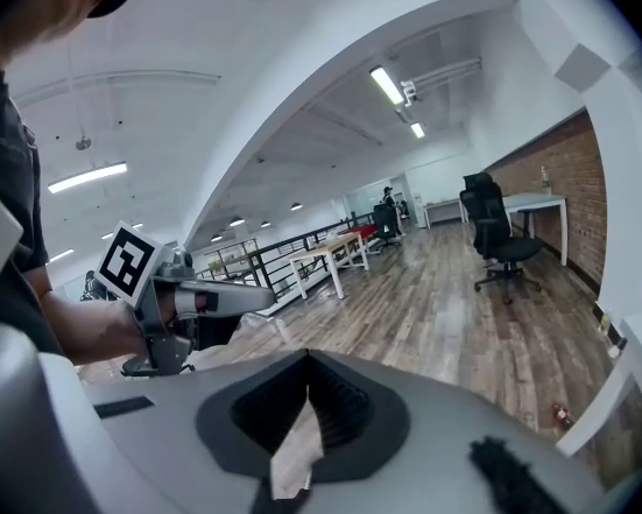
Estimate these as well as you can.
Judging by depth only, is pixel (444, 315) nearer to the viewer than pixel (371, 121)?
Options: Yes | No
Yes

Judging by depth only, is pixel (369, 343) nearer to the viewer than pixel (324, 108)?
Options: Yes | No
Yes

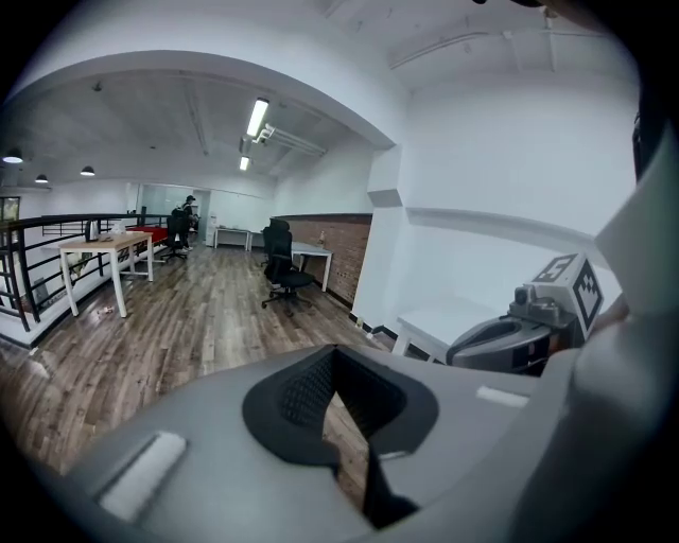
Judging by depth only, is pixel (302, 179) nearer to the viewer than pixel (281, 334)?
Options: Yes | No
No

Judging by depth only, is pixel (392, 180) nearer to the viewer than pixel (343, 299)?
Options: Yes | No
Yes

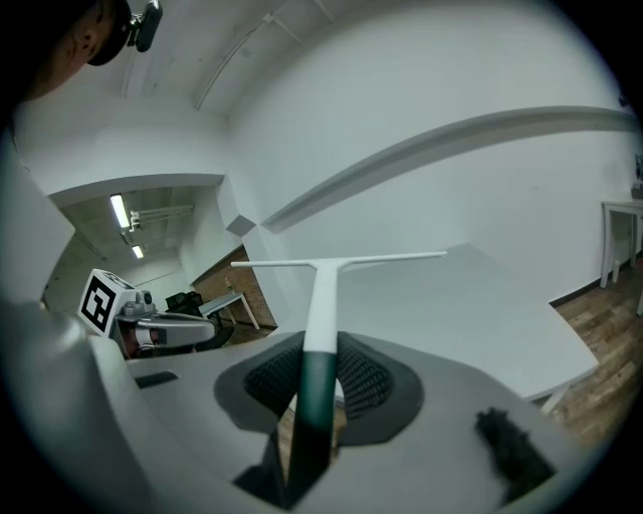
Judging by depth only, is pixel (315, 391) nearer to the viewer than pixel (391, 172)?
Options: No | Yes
Yes

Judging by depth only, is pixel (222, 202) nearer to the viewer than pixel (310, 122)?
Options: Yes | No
No

